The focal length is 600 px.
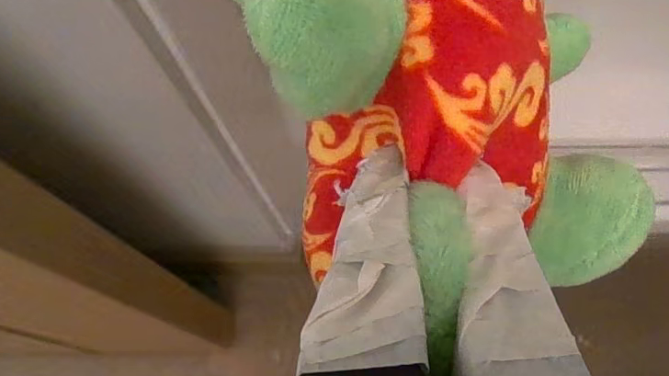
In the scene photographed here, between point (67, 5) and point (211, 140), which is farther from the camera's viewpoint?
point (211, 140)

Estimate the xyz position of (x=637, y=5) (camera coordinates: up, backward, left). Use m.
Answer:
(0.236, -0.755, -0.392)

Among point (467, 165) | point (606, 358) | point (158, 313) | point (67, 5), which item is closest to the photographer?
point (467, 165)

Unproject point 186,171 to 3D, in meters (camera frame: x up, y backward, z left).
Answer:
(0.014, -0.516, 0.126)

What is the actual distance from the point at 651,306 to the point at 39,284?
65.0 cm

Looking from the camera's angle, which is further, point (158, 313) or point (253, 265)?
point (253, 265)

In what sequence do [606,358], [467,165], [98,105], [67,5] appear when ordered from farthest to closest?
[606,358] > [98,105] > [67,5] > [467,165]

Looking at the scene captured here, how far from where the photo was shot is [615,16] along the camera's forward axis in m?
0.75

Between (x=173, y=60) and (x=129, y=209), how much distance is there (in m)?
0.26

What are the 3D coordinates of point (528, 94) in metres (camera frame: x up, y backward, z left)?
(0.024, -0.149, -0.049)

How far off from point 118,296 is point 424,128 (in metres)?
0.36

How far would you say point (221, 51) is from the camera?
37.7cm

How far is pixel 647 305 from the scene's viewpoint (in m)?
0.69

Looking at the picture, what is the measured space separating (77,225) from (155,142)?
98mm

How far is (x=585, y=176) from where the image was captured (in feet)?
0.54

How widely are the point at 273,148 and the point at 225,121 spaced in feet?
0.20

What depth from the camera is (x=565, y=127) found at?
704mm

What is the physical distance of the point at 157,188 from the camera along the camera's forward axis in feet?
1.80

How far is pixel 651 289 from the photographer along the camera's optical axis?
703mm

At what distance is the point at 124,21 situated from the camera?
331 mm

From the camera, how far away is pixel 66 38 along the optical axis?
346 millimetres

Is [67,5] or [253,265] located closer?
[67,5]

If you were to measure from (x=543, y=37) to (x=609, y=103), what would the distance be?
0.62 metres
